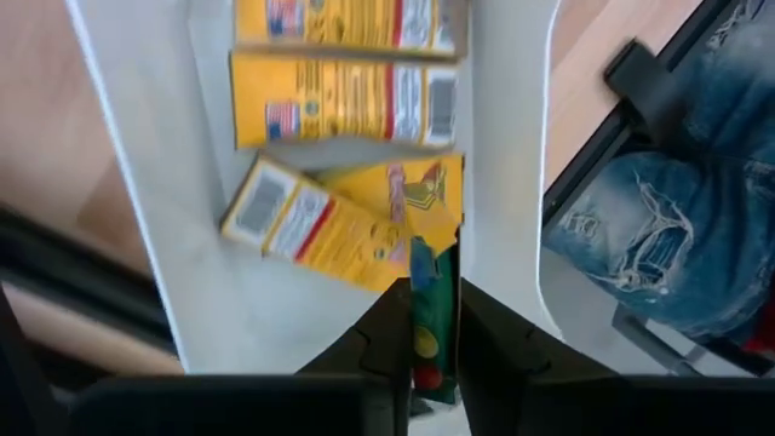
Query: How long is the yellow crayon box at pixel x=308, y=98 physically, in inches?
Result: Looks like 4 in.
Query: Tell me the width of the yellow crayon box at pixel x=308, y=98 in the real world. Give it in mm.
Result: About 30 mm, judging by the image.
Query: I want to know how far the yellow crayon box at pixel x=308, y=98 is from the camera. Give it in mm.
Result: I'd estimate 157 mm.
